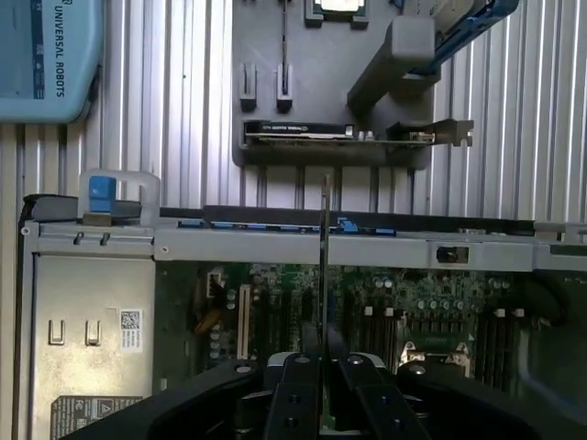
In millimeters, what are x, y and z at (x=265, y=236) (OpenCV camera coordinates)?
(-15, 7, 205)

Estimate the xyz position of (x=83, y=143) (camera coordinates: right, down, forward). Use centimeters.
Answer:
(-21.0, -8.1, 36.0)

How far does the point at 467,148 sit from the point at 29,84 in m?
0.435

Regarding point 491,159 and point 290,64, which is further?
point 491,159

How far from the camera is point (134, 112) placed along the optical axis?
363 millimetres

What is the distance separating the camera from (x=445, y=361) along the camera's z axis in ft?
1.219

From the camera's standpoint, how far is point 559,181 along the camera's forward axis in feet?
1.311

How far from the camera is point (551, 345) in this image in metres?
0.341

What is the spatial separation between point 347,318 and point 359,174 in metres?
0.150

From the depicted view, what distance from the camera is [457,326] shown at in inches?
14.38

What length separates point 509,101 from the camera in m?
0.395

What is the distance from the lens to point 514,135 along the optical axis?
396mm

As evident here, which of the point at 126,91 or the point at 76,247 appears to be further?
the point at 126,91

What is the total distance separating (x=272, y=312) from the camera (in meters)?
0.359

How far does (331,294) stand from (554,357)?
21.7cm

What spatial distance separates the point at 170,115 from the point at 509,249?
1.060ft

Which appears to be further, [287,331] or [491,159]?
[491,159]

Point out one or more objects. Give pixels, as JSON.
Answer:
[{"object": "ram", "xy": [326, 267]}]
